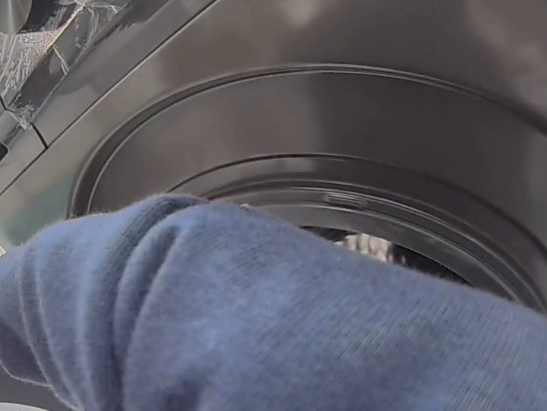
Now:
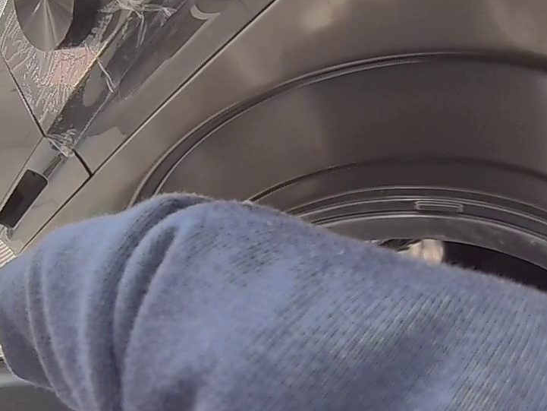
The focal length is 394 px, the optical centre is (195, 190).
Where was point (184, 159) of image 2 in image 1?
[129, 139]
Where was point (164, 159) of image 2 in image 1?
[110, 138]
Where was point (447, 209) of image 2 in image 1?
[353, 203]
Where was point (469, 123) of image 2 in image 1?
[378, 131]
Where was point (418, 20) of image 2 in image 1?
[333, 36]
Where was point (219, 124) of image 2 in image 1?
[159, 112]
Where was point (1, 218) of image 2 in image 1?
out of view
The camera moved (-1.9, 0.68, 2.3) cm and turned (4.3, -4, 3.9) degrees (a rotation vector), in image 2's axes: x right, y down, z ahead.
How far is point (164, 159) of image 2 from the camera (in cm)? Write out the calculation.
Same point in image 1: (110, 138)
Lens distortion: small
With the camera's turn undone = (110, 138) rotated by (-4.3, 4, -3.9) degrees = (137, 173)
Disparity in x = 137 - 164 = -27 px
Pixels from centre = 137 - 195 = -58 px
Depth = (focal length * move right - pixels from centre * move ahead) / disparity = (394 * (-1.9) - (-58) * 2.3) / (-27) = (-748.6 - (-133.4)) / (-27) = -615.2 / (-27) = 22.8 cm
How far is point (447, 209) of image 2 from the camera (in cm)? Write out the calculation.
Same point in image 1: (353, 203)
Lens distortion: too large to triangulate
Estimated depth: about 15.8 cm
